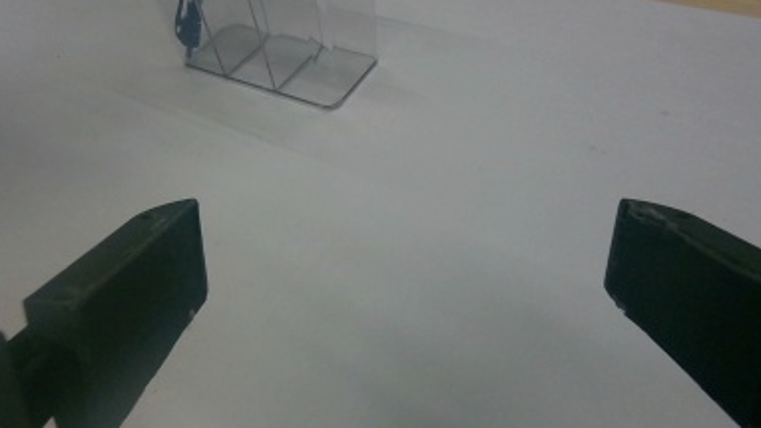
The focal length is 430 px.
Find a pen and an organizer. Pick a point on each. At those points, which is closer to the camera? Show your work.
Pen: at (188, 4), depth ≈ 24.7 cm
Organizer: at (281, 18), depth ≈ 21.9 cm
Depths: 21.9 < 24.7
Closer: organizer
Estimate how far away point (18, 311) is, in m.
0.184
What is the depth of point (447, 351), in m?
0.162
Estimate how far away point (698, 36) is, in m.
0.273
